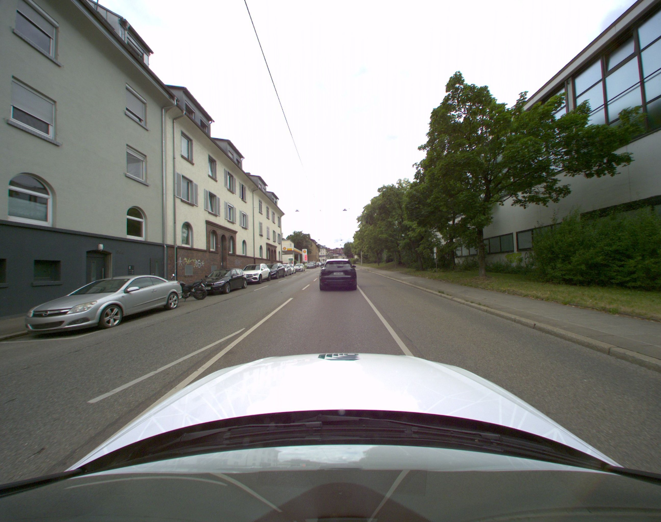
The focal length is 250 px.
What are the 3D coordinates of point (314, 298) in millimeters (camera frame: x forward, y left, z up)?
(10150, 864, -1574)

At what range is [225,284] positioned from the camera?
13.8 meters

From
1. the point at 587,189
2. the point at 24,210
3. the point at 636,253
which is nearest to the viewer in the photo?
the point at 636,253

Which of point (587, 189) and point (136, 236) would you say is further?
point (136, 236)

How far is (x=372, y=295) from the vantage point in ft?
35.9

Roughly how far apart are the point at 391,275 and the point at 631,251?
15827 mm

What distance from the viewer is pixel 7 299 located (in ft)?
25.6

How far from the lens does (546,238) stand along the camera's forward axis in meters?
10.5

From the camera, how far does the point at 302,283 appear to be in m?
18.2

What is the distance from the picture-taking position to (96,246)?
1073 centimetres

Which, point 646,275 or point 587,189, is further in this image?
point 587,189

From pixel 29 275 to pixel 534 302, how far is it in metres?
16.4

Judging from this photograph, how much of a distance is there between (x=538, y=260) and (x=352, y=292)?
821 cm

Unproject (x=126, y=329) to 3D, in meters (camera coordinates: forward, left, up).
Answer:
(6.51, 5.48, -1.81)

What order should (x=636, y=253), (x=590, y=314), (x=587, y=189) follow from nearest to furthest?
(x=590, y=314)
(x=636, y=253)
(x=587, y=189)

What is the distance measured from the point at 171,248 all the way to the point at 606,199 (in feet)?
76.3

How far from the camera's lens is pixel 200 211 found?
1912 centimetres

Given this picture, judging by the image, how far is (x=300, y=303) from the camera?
910 centimetres

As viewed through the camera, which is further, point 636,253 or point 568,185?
point 568,185

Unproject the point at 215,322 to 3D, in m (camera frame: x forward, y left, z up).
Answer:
(6.65, 3.21, -1.67)

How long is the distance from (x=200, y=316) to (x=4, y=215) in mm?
7129

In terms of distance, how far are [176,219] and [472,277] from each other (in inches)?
730

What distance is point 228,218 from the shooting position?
79.7ft
